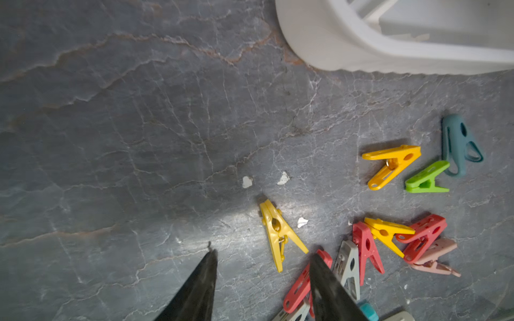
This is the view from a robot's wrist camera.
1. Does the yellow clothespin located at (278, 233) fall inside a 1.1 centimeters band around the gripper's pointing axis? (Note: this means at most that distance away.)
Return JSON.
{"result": false}
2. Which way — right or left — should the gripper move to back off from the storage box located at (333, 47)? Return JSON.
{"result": "left"}
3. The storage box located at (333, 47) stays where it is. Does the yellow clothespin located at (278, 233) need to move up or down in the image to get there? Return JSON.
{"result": "up"}
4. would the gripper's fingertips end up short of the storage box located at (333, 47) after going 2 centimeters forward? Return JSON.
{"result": true}
